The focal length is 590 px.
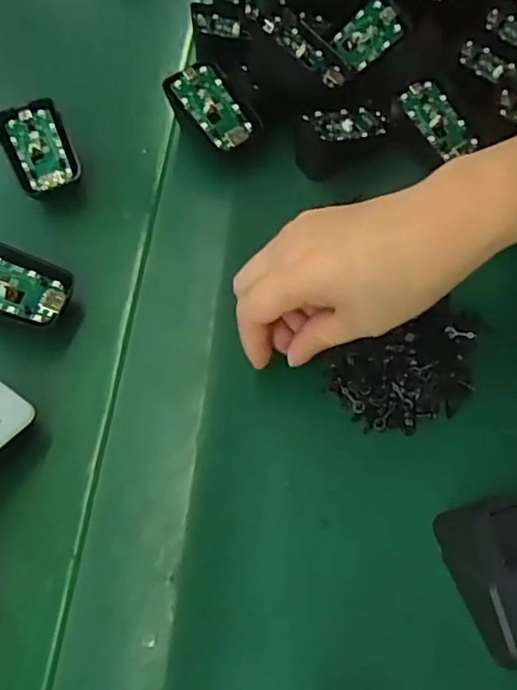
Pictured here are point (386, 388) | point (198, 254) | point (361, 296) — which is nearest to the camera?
point (361, 296)

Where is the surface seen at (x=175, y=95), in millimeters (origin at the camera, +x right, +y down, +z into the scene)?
(-57, -170, 396)

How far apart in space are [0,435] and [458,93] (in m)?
0.358

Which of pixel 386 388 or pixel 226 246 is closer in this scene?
pixel 386 388

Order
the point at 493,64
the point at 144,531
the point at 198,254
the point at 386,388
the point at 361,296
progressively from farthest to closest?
the point at 493,64 → the point at 198,254 → the point at 386,388 → the point at 144,531 → the point at 361,296

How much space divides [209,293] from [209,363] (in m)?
0.048

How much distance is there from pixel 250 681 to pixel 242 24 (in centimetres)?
42.6

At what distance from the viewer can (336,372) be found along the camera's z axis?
1.084ft

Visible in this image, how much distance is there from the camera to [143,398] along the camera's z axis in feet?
1.082

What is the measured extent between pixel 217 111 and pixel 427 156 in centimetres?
14.5

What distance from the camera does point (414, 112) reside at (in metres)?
0.392

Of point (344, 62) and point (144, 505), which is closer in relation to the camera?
point (144, 505)

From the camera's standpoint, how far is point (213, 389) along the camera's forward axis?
324mm

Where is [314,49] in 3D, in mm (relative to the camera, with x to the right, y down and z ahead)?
(38, -201, 394)

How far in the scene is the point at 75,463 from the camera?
327 mm

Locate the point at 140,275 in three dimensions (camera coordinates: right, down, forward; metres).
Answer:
(-0.076, -0.045, 0.377)

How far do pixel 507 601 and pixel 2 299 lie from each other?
299 millimetres

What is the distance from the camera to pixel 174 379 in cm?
33.3

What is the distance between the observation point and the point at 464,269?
0.854ft

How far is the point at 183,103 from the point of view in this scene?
39.7 cm

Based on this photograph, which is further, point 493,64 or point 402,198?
point 493,64

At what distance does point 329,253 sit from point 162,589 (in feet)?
0.564

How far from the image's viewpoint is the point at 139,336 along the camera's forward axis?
355 mm
